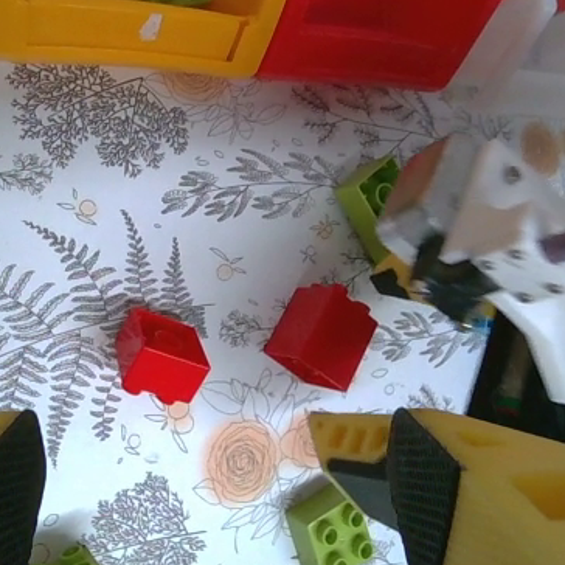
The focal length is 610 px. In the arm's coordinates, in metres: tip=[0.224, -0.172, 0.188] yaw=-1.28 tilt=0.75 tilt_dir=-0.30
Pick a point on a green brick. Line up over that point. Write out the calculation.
Green brick: pixel (334, 531)
Spot straight below the gripper: (18, 359)
Gap right in the image ≈ 0.143 m
Gap up in the image ≈ -0.084 m
Image right, in the arm's axes = (cos(yaw), sin(yaw)) = (cos(-1.28), sin(-1.28)) = (0.287, -0.958)
Image up, in the arm's axes = (-sin(yaw), cos(yaw)) = (0.958, 0.287)
Move = gap right × image right + gap up × image up = 0.143 × (0.287, -0.958) + (-0.084) × (0.958, 0.287) = (-0.039, -0.161) m
New position = tip + move = (0.224, -0.172) + (-0.039, -0.161) = (0.185, -0.333) m
Distance to move = √((-0.039)² + (-0.161)²) = 0.166 m
Lined up to begin with (within 0.02 m)? 0.166 ≥ 0.02, so no
